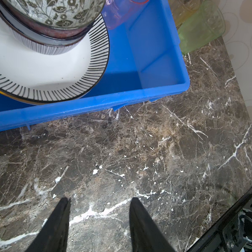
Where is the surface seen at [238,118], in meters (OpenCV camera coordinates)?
(0.365, -0.023, 0.552)

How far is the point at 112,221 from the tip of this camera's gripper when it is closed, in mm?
189

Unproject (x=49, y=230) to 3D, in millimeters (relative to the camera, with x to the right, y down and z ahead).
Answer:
(-36, 46, 61)

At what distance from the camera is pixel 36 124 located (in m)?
0.20

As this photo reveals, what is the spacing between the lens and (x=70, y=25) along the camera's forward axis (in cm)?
16.9

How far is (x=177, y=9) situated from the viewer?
1.075 ft

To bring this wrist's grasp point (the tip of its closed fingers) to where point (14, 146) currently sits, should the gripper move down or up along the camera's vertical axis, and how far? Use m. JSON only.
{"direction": "up", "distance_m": 0.022}

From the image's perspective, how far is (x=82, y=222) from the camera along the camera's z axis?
219 millimetres

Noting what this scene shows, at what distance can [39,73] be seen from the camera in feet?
0.61

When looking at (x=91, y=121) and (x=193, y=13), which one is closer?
(x=91, y=121)

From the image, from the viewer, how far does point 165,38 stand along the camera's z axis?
26.7 cm

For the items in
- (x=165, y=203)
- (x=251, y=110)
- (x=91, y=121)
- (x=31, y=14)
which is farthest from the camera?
(x=251, y=110)

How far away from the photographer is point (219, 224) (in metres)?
0.40

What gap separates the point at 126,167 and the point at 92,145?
8.2cm

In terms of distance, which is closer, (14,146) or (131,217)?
(131,217)

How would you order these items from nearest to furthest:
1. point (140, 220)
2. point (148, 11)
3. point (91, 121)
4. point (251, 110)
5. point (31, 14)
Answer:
point (140, 220), point (31, 14), point (91, 121), point (148, 11), point (251, 110)

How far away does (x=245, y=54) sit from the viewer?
627 mm

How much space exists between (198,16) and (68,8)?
29.7cm

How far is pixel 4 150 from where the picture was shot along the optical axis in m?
0.17

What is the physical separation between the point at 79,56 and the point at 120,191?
0.24 meters

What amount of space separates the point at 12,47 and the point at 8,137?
0.12 m

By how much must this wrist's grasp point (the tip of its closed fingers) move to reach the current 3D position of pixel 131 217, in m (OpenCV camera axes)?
(0.021, 0.004, 0.001)

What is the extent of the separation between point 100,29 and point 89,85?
9.7 centimetres

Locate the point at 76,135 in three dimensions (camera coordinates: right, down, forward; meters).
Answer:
(-0.088, 0.015, 0.236)

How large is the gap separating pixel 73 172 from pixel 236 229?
0.44m

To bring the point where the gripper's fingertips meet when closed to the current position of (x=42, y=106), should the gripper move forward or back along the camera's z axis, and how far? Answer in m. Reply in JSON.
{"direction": "forward", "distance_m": 0.033}

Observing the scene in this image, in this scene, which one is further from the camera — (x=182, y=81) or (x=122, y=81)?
(x=122, y=81)
